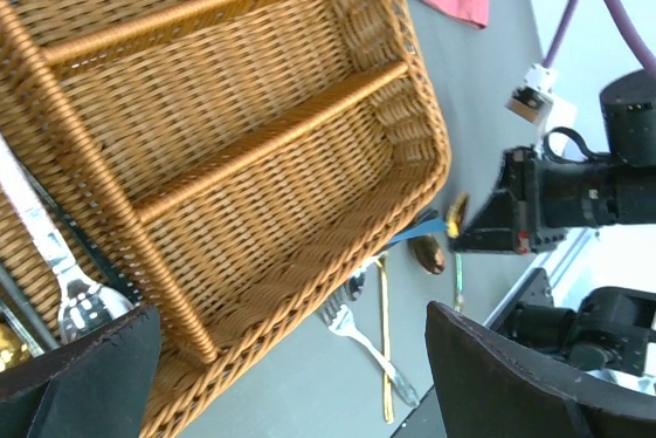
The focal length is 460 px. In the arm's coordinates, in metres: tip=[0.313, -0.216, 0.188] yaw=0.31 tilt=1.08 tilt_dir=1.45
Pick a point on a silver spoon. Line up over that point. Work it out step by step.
Silver spoon: pixel (90, 302)
Going straight down, the gripper lands at: (163, 303)
Gap right in the image: about -0.028 m
Gap up in the image: about -0.001 m
Image right, in the arm's axes = (cos(yaw), sin(yaw)) = (cos(0.31), sin(0.31)) = (0.952, 0.305)
Image up, in the arm's axes = (-sin(yaw), cos(yaw)) = (-0.305, 0.952)
Move = gap right * image right + gap up * image up = -0.028 * (0.952, 0.305) + (-0.001) * (-0.305, 0.952) = (-0.026, -0.009) m
Goal = tip + move = (0.313, -0.216) + (-0.026, -0.009) = (0.287, -0.225) m
Distance to move = sqrt((-0.026)^2 + (-0.009)^2) = 0.028 m
Already lined up (within 0.02 m)? 0.028 >= 0.02, so no
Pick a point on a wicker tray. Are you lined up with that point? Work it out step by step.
Wicker tray: pixel (239, 131)
Going straight down, the gripper lands at: (163, 303)
Gap right in the image: about 0.073 m
Gap up in the image: about 0.118 m
Image right, in the arm's axes = (cos(yaw), sin(yaw)) = (cos(0.31), sin(0.31)) = (0.952, 0.305)
Image up, in the arm's axes = (-sin(yaw), cos(yaw)) = (-0.305, 0.952)
Move = gap right * image right + gap up * image up = 0.073 * (0.952, 0.305) + 0.118 * (-0.305, 0.952) = (0.034, 0.135) m
Goal = tip + move = (0.313, -0.216) + (0.034, 0.135) = (0.347, -0.081) m
Distance to move = sqrt(0.034^2 + 0.135^2) = 0.139 m
Lined up (within 0.02 m)? 0.139 >= 0.02, so no
